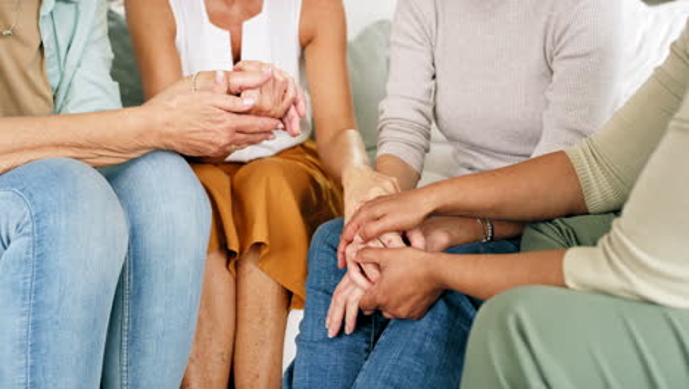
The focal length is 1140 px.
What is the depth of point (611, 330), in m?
1.202
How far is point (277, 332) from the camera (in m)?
1.741
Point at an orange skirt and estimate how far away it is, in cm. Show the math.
Location: (271, 211)
Edges: (251, 162), (302, 307)
Size in the image = sqrt((302 - 251)^2 + (307 - 162)^2) = 154 px
Physical size ≈ 24.0 cm
Distance = focal length * physical size / size in the image = 1140 * 24.0 / 154 = 177.7 cm
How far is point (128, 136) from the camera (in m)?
1.608
